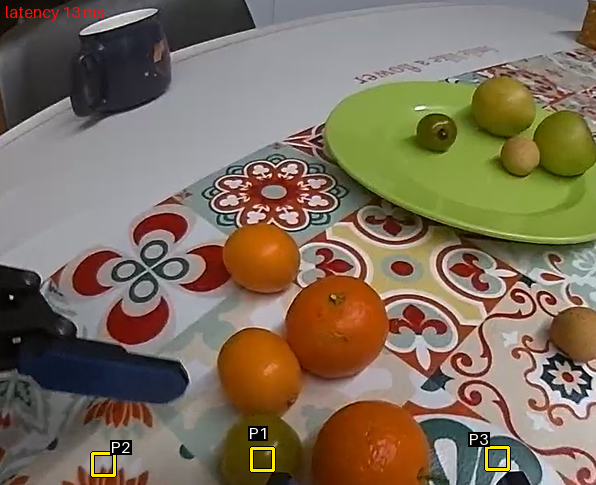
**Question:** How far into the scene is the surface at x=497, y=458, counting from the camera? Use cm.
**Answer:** 15.2 cm

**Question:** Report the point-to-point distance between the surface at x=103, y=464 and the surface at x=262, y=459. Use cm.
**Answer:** 7.5 cm

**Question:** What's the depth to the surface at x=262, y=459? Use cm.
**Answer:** 13.9 cm

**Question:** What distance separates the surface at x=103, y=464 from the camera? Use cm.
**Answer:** 16.2 cm

